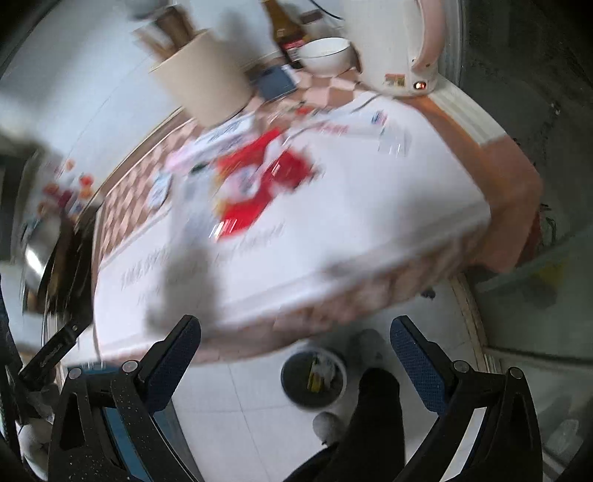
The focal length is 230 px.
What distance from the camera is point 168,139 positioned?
1.639 ft

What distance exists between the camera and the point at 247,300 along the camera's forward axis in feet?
0.913

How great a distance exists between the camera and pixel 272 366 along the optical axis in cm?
100.9

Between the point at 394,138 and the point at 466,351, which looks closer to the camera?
the point at 394,138

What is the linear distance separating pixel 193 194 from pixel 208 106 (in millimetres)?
191

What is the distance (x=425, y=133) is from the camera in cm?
25.3

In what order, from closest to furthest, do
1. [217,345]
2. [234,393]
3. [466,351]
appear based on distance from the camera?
[217,345] → [466,351] → [234,393]

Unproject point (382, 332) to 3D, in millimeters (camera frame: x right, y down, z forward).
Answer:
(373, 342, 890)

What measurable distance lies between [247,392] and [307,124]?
1.184 metres

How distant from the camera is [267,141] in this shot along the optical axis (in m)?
0.345

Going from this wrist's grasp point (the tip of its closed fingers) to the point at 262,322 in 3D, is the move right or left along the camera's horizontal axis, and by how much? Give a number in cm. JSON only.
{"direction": "left", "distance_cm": 4.2}

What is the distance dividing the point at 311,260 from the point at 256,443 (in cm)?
122.6

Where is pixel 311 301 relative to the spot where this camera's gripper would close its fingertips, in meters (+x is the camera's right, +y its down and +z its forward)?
(0.017, 0.020, 0.126)

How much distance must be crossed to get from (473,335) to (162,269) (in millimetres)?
1129

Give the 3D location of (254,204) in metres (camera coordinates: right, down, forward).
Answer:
(-0.058, -0.067, 0.316)

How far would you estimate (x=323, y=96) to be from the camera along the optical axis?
13.34 inches

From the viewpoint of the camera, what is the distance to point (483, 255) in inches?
12.43

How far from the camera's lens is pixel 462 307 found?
2.569 ft

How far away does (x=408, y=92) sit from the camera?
255mm

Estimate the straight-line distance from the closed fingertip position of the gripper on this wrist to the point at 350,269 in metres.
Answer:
0.131

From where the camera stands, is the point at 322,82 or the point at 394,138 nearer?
the point at 394,138

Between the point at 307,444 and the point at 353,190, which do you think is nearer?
the point at 353,190

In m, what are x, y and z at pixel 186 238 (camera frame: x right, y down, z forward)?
(-0.182, -0.022, 0.349)

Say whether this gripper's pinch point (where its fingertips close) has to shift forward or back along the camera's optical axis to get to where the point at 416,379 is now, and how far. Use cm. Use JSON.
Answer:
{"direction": "back", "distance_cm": 5.1}

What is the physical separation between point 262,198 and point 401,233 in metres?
0.192

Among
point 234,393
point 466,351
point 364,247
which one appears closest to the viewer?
point 364,247

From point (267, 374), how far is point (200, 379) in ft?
1.527
